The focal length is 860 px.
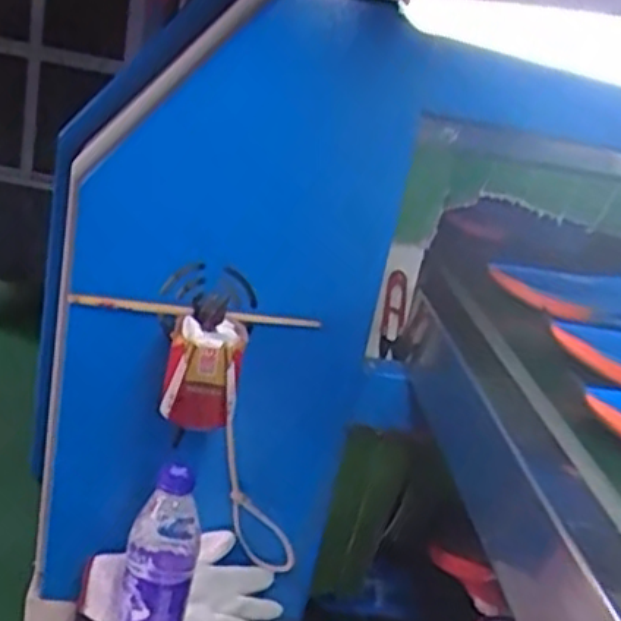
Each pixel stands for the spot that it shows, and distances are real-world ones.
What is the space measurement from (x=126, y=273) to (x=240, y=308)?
0.32 meters

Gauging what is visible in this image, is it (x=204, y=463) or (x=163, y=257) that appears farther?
(x=163, y=257)

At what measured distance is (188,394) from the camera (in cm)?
74.7

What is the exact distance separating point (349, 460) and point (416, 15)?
0.53 meters

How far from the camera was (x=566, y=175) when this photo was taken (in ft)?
2.69

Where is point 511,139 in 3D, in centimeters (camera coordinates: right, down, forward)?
(18.3, -15.5, 78.8)

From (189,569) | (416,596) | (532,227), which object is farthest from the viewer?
(416,596)

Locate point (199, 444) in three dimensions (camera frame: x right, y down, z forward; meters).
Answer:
(-0.106, 0.129, 0.827)

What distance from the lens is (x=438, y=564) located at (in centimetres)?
96.5

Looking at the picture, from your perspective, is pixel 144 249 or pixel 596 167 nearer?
pixel 596 167

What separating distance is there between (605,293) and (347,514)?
1.232 ft

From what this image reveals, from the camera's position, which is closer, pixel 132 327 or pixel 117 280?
pixel 132 327

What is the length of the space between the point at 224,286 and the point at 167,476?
0.595ft

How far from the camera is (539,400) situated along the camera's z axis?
648mm

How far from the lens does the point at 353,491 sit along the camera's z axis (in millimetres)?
969

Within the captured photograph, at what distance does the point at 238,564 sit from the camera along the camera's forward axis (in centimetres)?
87.3

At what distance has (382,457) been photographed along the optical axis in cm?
91.0

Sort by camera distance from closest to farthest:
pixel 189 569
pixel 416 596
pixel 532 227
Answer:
pixel 189 569 → pixel 532 227 → pixel 416 596

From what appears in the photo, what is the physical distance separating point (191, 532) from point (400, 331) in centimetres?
27.5

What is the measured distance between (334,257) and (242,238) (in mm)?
120

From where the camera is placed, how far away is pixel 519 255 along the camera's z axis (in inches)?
37.56

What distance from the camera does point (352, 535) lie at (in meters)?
0.99

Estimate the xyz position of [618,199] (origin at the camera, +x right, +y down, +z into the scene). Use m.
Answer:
(0.297, -0.107, 0.837)
